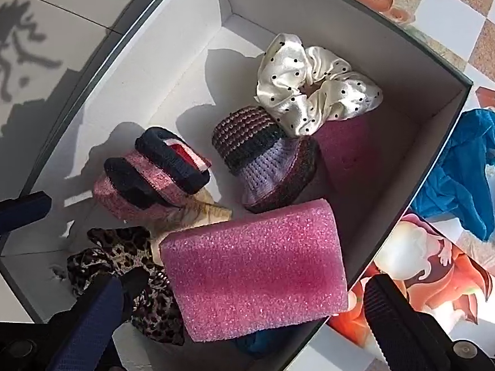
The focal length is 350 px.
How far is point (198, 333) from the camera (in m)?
0.152
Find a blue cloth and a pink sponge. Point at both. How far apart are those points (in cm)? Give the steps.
Blue cloth: at (482, 139), depth ≈ 22.0 cm
Pink sponge: at (272, 269), depth ≈ 14.7 cm
Difference in the image plane ≈ 18.4 cm
Depth difference = 22.0 - 14.7 = 7.3 cm
Total distance = sqrt(difference in the image plane^2 + depth difference^2) = sqrt(18.4^2 + 7.3^2) = 19.8 cm
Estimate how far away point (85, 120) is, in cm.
22.6
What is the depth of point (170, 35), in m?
0.250
